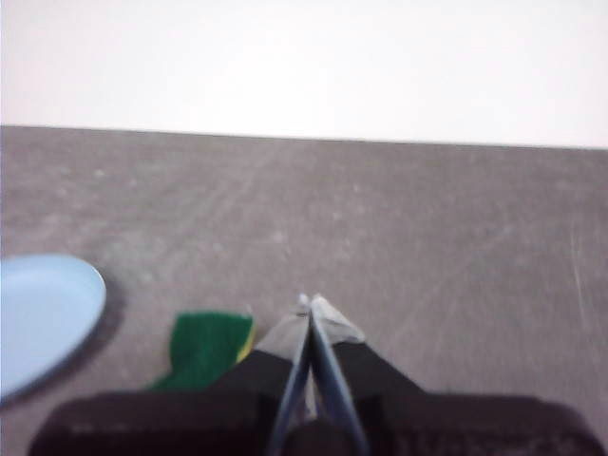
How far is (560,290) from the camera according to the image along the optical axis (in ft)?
1.413

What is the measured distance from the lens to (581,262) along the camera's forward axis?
46.6 cm

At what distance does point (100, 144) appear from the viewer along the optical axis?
818mm

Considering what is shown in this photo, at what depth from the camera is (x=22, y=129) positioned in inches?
35.90

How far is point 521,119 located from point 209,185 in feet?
1.723

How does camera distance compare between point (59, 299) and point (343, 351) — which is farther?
point (59, 299)

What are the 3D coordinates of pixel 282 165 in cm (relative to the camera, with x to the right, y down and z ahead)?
(-4.8, -10.2, 71.2)

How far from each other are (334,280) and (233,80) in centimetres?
49.1

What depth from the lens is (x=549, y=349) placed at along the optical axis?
0.370 m

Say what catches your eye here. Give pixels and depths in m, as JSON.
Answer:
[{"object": "cloth", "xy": [206, 349], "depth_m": 0.340}, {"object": "plate", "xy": [43, 314], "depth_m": 0.421}]

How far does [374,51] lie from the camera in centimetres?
71.2

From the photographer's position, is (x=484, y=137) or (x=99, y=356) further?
(x=484, y=137)

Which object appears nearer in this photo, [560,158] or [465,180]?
[465,180]

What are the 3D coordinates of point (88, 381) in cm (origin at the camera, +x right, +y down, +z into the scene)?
(-18.6, 12.9, 35.9)

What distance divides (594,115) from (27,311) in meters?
0.830

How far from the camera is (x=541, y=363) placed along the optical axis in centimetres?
35.8

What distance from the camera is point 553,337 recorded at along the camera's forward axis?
0.381 metres

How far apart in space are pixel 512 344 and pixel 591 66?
1.697 ft
